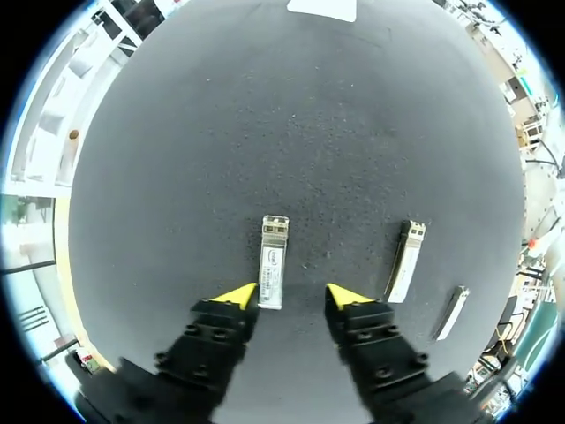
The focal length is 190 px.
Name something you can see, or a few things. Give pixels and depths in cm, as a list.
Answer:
- modules (273, 262): 10.1 cm

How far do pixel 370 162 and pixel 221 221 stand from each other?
10.1cm

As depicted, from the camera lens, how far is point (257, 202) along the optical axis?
0.354 feet

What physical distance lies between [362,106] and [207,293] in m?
0.17

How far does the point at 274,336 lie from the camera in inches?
4.16

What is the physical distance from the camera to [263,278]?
0.329ft

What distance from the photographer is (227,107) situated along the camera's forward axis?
0.11 metres

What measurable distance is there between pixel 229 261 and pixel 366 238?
8.5cm

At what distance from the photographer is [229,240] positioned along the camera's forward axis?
107 millimetres

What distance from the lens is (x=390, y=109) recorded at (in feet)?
0.36

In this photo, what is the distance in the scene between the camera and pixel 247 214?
0.353ft

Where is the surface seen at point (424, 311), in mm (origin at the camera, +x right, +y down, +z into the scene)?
(108, 78, 108)

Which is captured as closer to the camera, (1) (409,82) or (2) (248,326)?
(2) (248,326)

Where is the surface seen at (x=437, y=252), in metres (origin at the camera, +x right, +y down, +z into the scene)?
(0.113, 0.028, 0.109)

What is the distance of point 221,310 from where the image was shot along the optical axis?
74 millimetres

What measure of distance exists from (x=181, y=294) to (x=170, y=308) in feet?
0.06

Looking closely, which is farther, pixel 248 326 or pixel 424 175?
pixel 424 175
